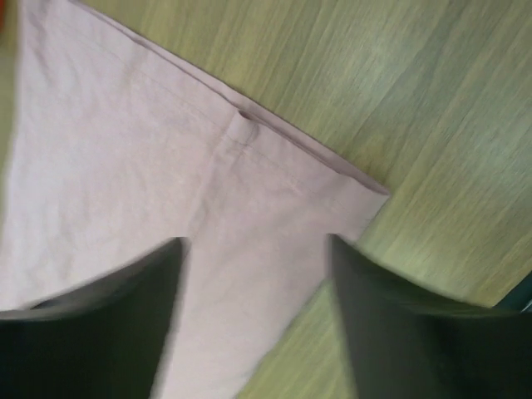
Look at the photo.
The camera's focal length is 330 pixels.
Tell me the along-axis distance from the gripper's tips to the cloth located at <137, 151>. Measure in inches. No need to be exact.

5

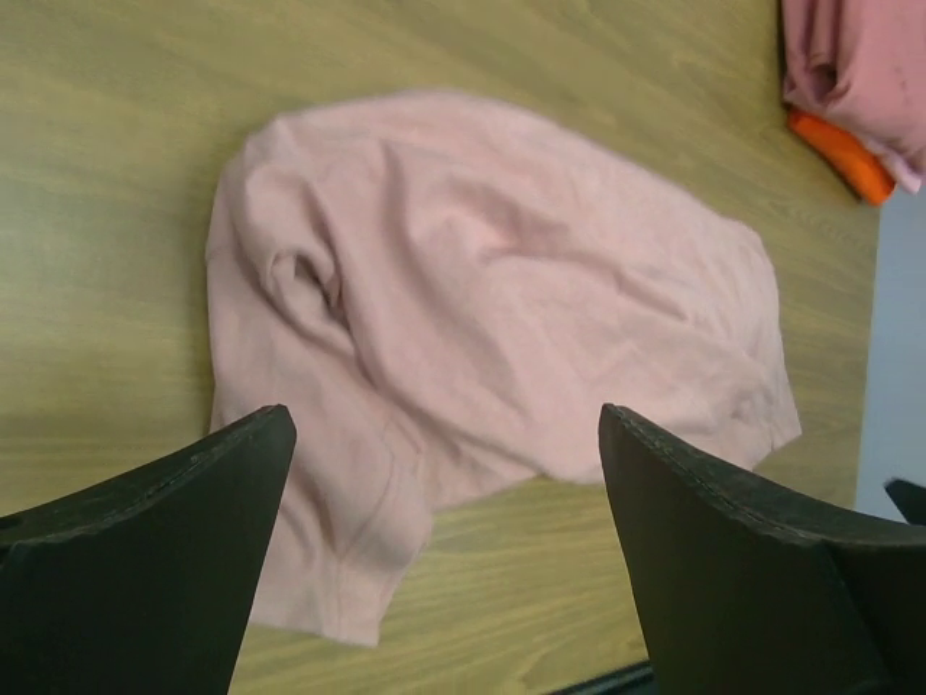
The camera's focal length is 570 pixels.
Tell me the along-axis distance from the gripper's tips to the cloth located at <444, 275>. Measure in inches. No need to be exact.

5

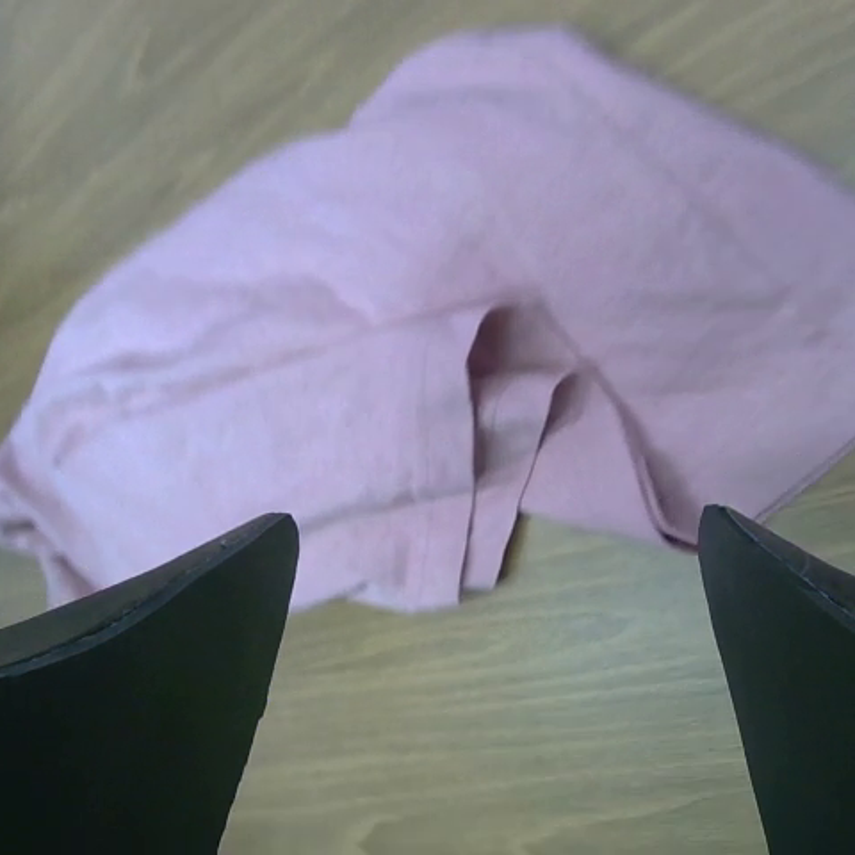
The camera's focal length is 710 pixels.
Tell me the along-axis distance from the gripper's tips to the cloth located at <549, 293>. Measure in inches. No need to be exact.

6

